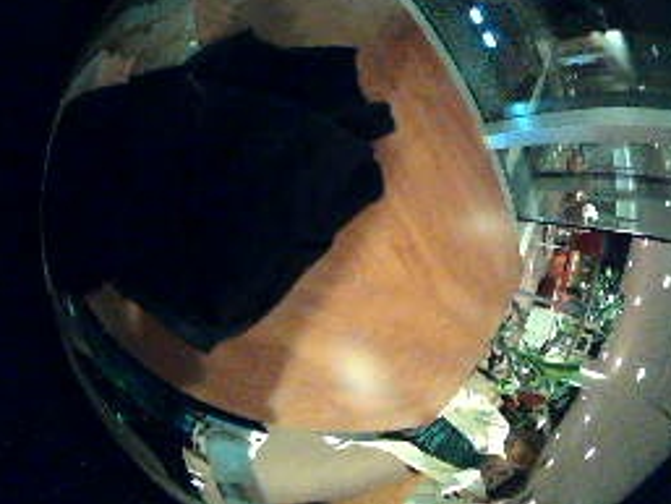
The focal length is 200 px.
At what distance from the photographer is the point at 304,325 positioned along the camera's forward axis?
0.769 ft

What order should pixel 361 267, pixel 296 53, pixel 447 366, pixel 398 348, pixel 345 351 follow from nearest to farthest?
pixel 296 53 < pixel 361 267 < pixel 345 351 < pixel 398 348 < pixel 447 366

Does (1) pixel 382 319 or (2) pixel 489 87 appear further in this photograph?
(2) pixel 489 87

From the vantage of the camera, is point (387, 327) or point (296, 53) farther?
point (387, 327)

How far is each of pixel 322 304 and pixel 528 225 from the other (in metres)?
1.52

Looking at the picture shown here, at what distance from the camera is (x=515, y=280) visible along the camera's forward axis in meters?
0.45

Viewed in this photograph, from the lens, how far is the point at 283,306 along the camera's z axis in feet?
0.72

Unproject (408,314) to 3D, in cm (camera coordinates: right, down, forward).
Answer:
(10.9, 10.2, 29.1)

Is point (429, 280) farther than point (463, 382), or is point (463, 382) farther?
point (463, 382)

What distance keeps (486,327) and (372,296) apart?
43.3 centimetres

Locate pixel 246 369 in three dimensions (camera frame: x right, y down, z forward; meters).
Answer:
(-0.115, 0.144, 0.224)

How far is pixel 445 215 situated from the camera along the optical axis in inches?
10.60

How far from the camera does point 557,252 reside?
274.8cm

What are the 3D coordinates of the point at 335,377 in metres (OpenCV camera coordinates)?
(-0.010, 0.183, 0.272)

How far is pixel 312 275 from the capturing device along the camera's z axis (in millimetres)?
223

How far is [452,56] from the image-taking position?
409 millimetres

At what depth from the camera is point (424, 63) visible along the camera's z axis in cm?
18.5

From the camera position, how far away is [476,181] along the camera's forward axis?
0.28 metres

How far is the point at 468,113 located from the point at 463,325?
0.45 m

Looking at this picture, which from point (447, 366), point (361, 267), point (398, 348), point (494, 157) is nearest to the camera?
point (361, 267)

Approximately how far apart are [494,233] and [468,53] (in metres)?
0.68

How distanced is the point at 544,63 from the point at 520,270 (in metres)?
0.70

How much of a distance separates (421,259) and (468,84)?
786mm
